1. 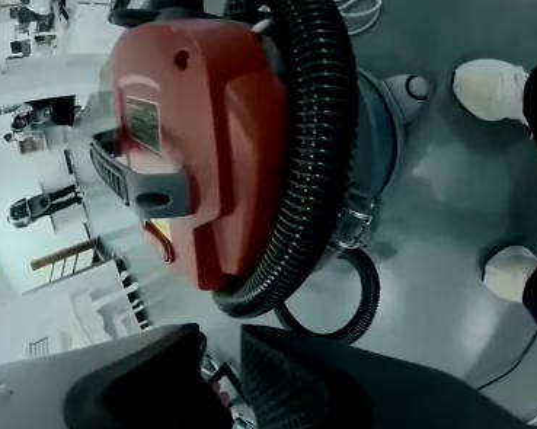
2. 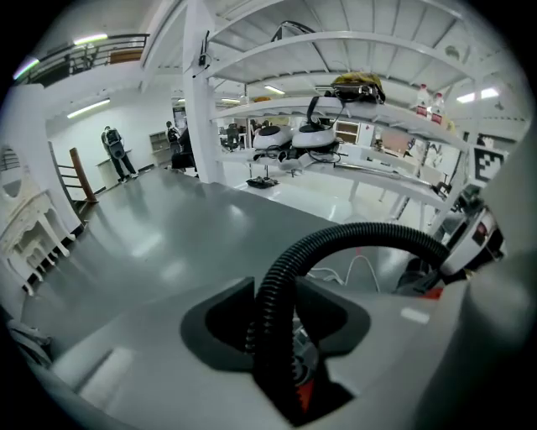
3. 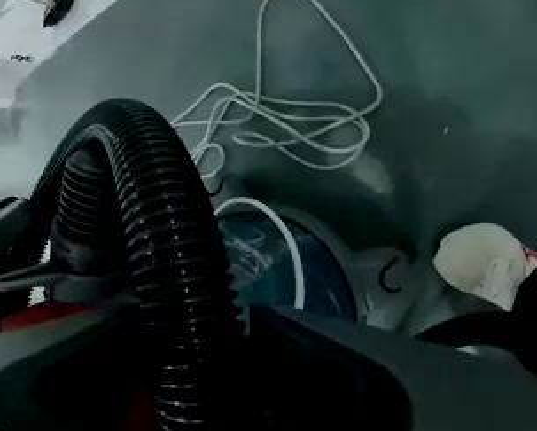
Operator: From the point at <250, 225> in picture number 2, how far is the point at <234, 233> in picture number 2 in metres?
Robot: They're about 0.12 m apart.
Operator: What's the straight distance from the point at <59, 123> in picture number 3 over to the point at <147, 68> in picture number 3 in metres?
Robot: I'd say 0.56 m.
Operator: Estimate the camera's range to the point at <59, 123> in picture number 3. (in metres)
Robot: 0.78 m from the camera.
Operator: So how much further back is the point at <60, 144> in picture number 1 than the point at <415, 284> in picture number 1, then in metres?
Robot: Close to 2.60 m.
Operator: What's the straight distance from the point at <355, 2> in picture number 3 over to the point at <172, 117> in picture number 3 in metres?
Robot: Roughly 0.44 m.
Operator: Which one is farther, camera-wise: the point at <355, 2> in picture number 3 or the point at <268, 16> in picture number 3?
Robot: The point at <268, 16> in picture number 3 sits farther back.
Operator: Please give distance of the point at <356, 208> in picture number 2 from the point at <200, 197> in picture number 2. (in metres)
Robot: roughly 1.58 m
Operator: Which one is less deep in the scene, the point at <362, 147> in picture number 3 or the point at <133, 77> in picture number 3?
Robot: The point at <362, 147> in picture number 3.
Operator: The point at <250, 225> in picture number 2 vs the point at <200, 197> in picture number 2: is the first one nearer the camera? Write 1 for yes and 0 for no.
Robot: 1
